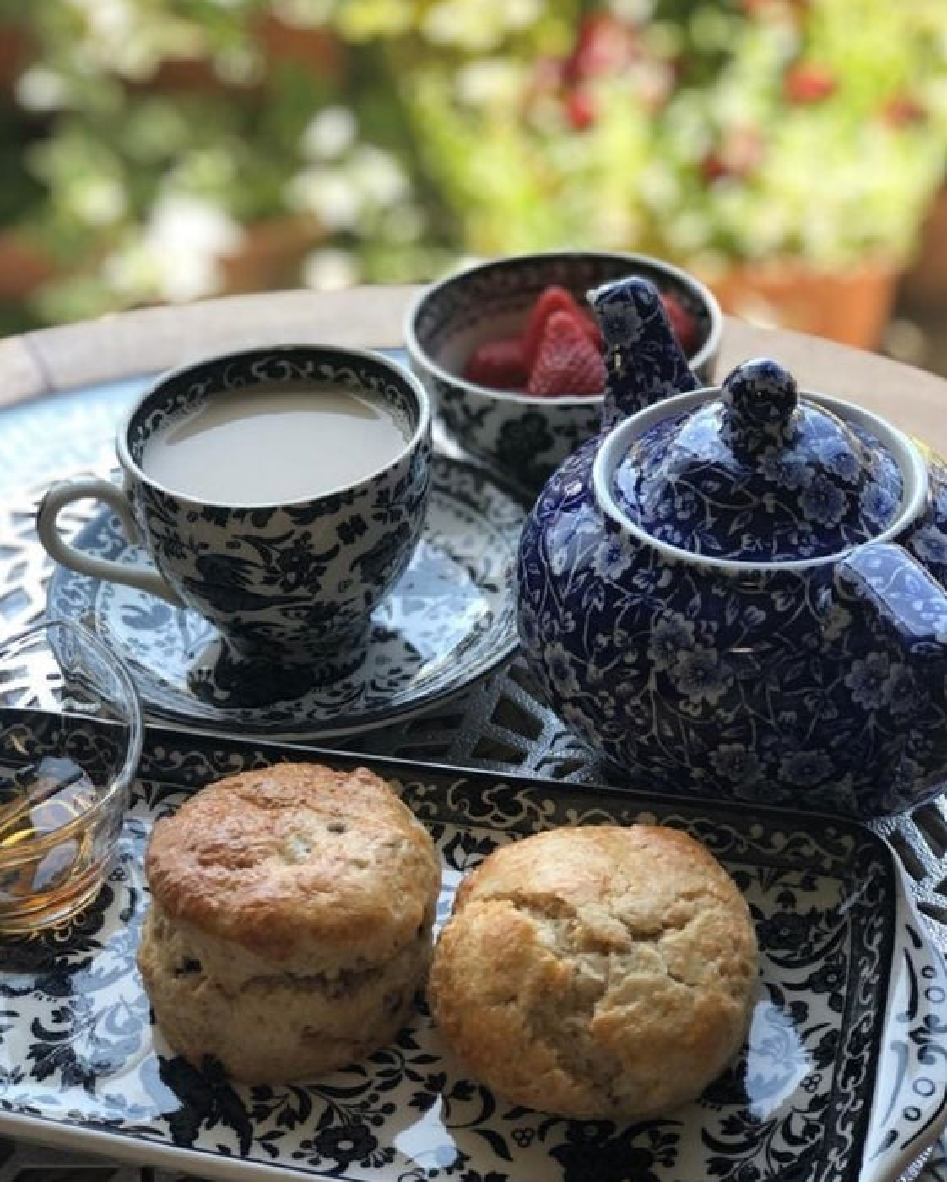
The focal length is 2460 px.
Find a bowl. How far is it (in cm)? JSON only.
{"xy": [505, 316], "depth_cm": 84.1}
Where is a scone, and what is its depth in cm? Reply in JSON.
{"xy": [287, 919], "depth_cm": 57.2}
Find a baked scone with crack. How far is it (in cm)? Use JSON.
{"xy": [598, 970], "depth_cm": 57.1}
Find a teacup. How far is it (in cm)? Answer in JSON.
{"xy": [267, 500], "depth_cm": 69.6}
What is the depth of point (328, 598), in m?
0.693
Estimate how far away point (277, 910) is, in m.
0.573
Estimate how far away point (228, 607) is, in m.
0.693
